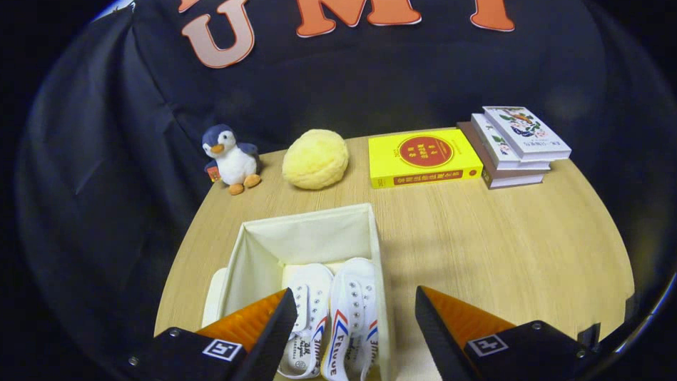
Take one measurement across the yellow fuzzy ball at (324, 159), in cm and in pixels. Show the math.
Real size ≈ 15.3 cm
Opposite edges: (283, 159), (349, 159)
Apparent size = 349 − 283 = 66 px
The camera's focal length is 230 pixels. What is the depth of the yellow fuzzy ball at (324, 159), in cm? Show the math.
Depth = focal length × real size ÷ apparent size = 230 × 15.3 ÷ 66 = 53.3 cm
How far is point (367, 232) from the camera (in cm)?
31.1
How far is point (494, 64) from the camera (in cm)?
51.3
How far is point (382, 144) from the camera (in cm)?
60.4
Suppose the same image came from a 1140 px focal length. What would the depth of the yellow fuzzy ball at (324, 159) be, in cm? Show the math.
Depth = focal length × real size ÷ apparent size = 1140 × 15.3 ÷ 66 = 264.3 cm
